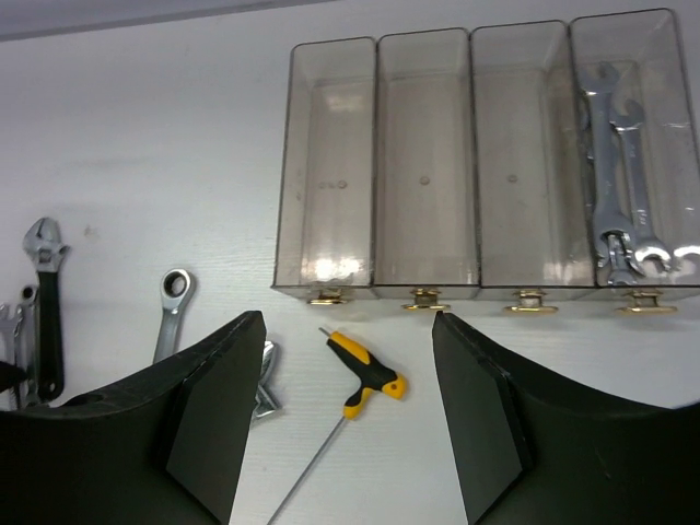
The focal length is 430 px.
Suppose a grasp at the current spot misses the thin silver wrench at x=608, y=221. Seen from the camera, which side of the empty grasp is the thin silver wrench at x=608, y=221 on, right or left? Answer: right
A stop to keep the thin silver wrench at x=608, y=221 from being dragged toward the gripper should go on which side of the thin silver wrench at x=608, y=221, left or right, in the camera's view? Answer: left
